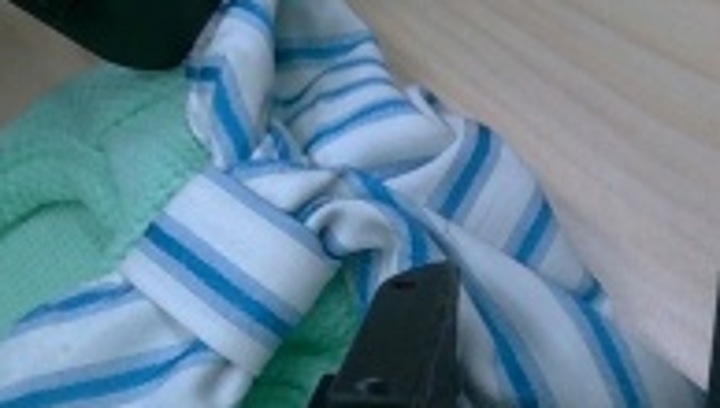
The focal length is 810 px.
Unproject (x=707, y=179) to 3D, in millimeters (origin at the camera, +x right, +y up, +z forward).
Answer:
(66, 5, 145)

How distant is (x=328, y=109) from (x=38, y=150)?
7.5 centimetres

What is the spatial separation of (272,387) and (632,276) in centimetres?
6.7

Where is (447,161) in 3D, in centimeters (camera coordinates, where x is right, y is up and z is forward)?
(1.3, 0.6, 11.8)

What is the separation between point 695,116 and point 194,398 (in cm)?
11.1

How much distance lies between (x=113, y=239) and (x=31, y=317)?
52 millimetres

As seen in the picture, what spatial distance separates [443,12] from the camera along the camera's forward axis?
0.192 m

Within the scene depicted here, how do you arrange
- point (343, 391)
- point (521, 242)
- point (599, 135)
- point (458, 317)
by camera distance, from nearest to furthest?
1. point (343, 391)
2. point (458, 317)
3. point (521, 242)
4. point (599, 135)

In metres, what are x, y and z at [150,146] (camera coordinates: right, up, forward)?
(-0.037, 0.010, 0.156)

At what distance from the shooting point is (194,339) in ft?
0.327

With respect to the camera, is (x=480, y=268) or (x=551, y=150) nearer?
(x=480, y=268)

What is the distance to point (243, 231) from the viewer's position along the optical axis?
0.323ft

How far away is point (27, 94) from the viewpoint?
21.6 cm

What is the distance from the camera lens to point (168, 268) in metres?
0.100

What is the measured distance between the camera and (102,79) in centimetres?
17.5

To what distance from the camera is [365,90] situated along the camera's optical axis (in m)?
0.134

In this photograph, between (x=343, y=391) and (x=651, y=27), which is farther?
(x=651, y=27)

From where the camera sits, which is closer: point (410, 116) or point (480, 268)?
point (480, 268)

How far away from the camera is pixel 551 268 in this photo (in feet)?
0.396

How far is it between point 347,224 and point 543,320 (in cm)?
2.6

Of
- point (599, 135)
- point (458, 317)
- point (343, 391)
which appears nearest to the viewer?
point (343, 391)

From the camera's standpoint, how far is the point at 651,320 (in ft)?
0.433

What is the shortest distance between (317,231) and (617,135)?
83mm
